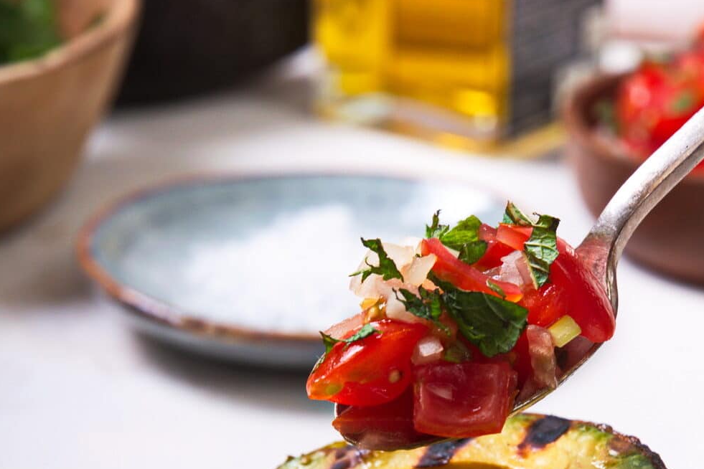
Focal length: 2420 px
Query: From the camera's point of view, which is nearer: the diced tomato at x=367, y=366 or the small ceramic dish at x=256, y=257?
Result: The diced tomato is nearer.
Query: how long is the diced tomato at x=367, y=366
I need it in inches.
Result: I make the diced tomato at x=367, y=366 about 1.0 inches.
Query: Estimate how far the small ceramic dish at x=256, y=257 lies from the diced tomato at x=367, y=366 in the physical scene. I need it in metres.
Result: roughly 0.201 metres
